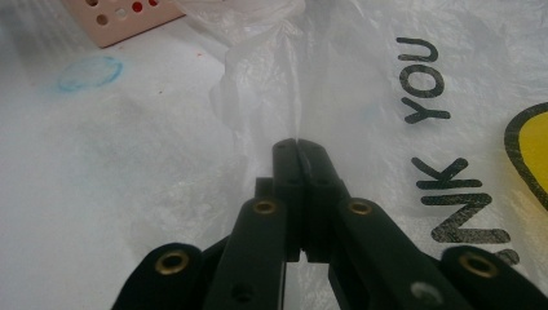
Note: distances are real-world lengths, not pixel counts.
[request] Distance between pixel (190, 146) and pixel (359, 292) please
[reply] 0.131 m.
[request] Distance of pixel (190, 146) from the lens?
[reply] 0.166 m.
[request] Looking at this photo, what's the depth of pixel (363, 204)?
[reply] 0.074 m.
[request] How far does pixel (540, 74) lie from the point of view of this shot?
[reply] 0.183 m.
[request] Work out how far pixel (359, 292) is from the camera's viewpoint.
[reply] 0.060 m.
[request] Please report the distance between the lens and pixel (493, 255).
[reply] 0.058 m.
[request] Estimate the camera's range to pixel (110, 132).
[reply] 0.177 m.
